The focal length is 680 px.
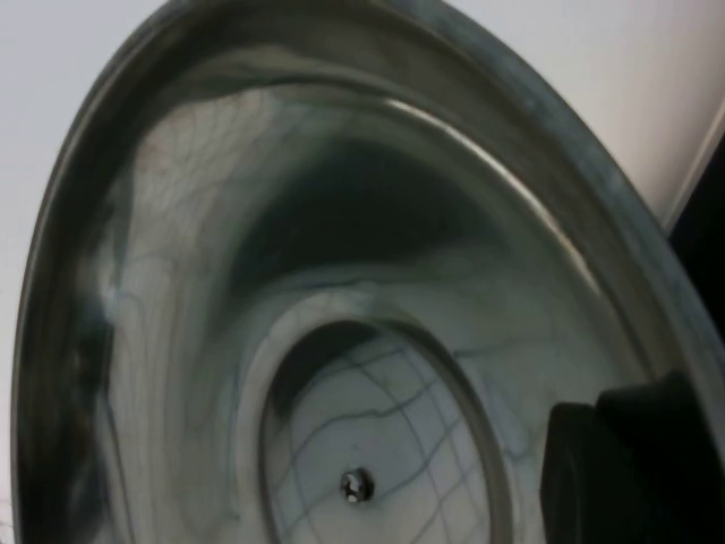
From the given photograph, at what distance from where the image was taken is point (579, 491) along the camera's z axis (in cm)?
8.3

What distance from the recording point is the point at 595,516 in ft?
0.253

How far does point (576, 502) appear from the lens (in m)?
0.083

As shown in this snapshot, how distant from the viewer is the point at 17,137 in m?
0.532

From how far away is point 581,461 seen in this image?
90mm

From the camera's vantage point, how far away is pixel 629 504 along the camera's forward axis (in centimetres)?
8.0

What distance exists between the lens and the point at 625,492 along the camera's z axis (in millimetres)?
83

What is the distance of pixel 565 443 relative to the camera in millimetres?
97
